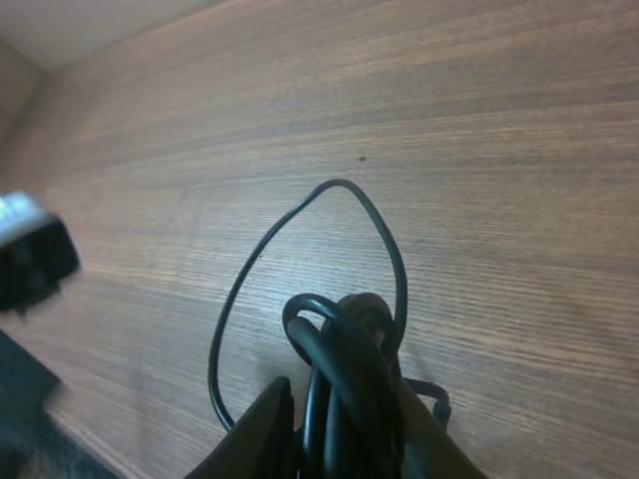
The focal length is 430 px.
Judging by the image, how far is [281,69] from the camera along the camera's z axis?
0.422m

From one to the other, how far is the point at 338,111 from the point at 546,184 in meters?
0.178

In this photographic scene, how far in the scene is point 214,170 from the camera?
0.409 m

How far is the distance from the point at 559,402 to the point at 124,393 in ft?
1.014

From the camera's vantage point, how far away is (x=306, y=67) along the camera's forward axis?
0.400 metres

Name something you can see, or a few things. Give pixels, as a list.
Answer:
- cables [345, 331]

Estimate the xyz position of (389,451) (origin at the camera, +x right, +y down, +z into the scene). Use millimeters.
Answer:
(13, 38, 76)

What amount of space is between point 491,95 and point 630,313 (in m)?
0.158

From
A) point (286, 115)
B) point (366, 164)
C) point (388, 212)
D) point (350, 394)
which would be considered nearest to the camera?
point (350, 394)

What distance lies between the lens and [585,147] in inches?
8.93

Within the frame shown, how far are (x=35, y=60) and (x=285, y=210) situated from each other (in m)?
0.781

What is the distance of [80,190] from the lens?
0.552 metres

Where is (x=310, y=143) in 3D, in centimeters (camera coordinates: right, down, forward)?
(-0.6, -7.8, 35.2)

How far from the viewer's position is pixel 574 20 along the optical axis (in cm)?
26.4

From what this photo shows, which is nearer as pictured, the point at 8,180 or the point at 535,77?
the point at 535,77

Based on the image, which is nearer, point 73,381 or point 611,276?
point 611,276

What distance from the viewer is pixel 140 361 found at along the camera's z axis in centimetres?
35.2

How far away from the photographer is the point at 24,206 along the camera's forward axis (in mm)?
215
